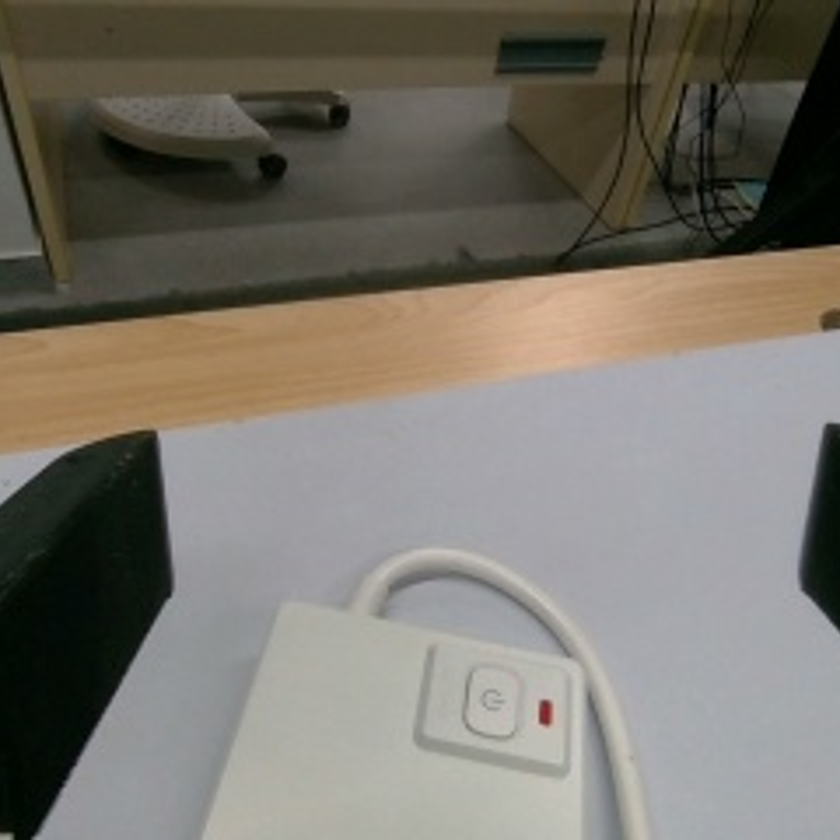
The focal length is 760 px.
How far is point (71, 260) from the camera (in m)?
1.383
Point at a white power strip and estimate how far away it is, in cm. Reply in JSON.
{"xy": [411, 729], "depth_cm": 18.7}
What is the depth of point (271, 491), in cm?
26.8
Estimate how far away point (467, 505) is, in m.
0.274
